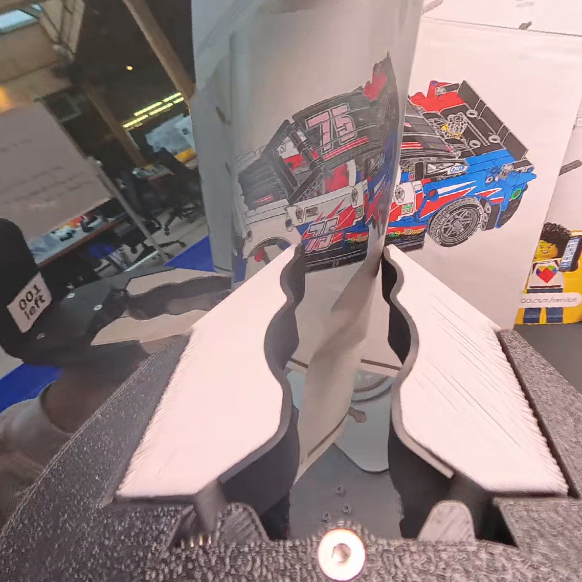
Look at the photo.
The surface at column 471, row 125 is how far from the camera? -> 189 mm
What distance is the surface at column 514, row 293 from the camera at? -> 180 mm
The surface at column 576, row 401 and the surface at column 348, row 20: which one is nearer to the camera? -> the surface at column 576, row 401
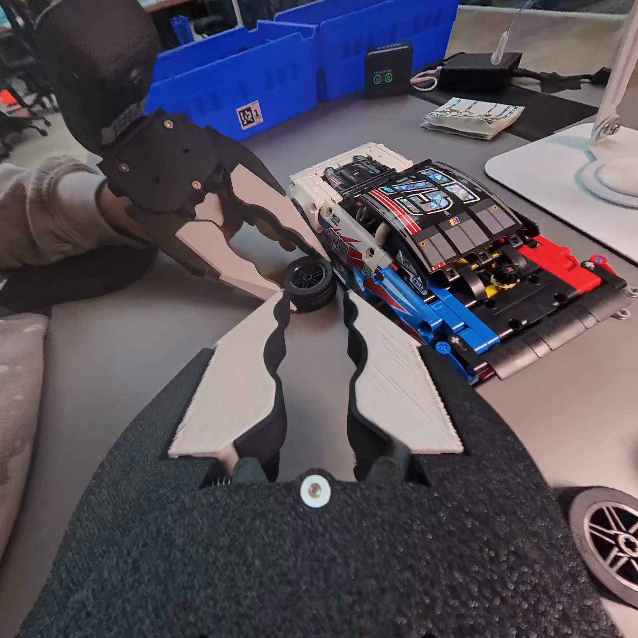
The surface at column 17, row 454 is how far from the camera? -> 180 mm
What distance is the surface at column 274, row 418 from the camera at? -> 71 mm
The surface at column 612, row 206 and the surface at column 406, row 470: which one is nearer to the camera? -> the surface at column 406, row 470
